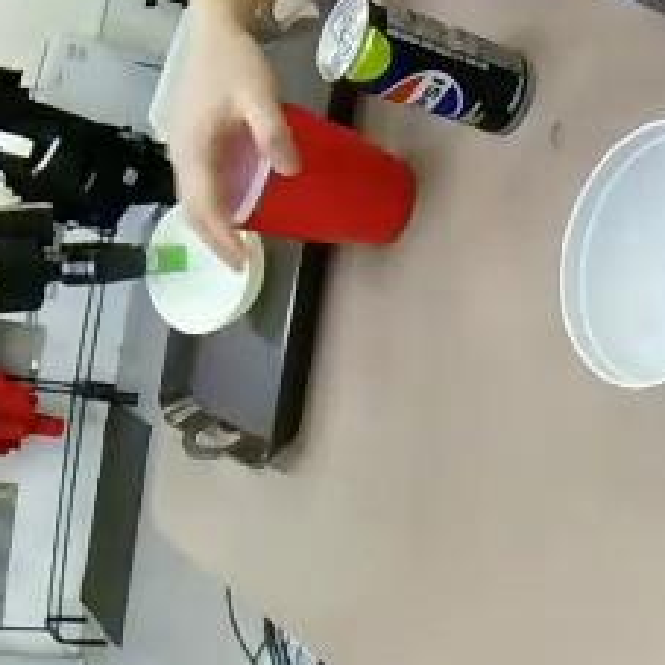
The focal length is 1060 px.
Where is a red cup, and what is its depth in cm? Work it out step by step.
Location: (350, 194)
Edge pixels: (303, 239), (348, 131)
Span in pixels = √((348 − 303)² + (239 − 131)²) = 117 px
Physical span ≈ 7.3 cm
Depth = focal length × physical span ÷ span in pixels = 1060 × 7.3 ÷ 117 = 66.1 cm
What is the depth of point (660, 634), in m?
0.459
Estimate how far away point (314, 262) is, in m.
0.768
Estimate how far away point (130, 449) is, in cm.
366.3
